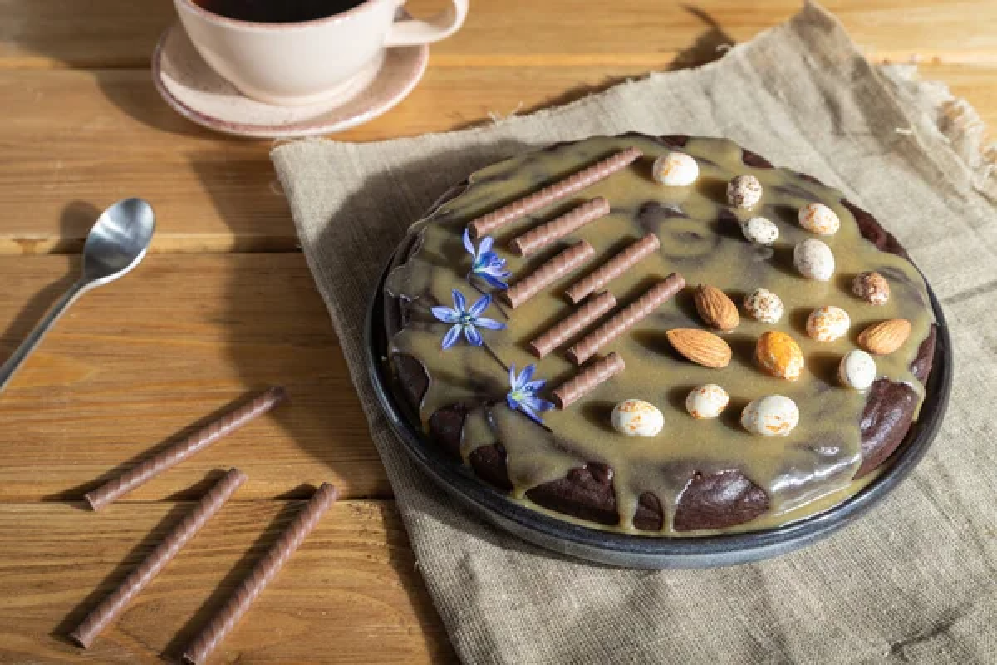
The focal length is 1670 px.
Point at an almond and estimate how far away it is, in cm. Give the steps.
Position in the image: (700, 346)
Endpoints: (667, 333), (730, 359)
Size in pixels = √((730 - 667)² + (359 - 333)²) = 68 px
Physical size ≈ 2.7 cm
Distance from the camera = focal length · physical size / size in pixels = 1670 · 2.7 / 68 = 66.3 cm
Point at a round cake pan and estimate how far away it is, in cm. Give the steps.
Position in the image: (650, 542)
Endpoints: (416, 463), (894, 487)
Size in pixels = √((894 - 416)² + (487 - 463)²) = 479 px
Physical size ≈ 18.2 cm
Distance from the camera = focal length · physical size / size in pixels = 1670 · 18.2 / 479 = 63.5 cm
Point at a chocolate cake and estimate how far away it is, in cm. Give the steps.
Position in the image: (658, 334)
Endpoints: (389, 305), (928, 364)
Size in pixels = √((928 - 389)² + (364 - 305)²) = 542 px
Physical size ≈ 21.6 cm
Distance from the camera = focal length · physical size / size in pixels = 1670 · 21.6 / 542 = 66.6 cm
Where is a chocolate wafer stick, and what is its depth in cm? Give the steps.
Position in the image: (183, 449)
Endpoints: (88, 502), (284, 391)
Size in pixels = √((284 - 88)² + (502 - 391)²) = 225 px
Physical size ≈ 9.2 cm
Distance from the camera = focal length · physical size / size in pixels = 1670 · 9.2 / 225 = 68.3 cm
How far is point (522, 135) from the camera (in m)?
0.84
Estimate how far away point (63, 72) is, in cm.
89.1
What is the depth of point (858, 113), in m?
0.85
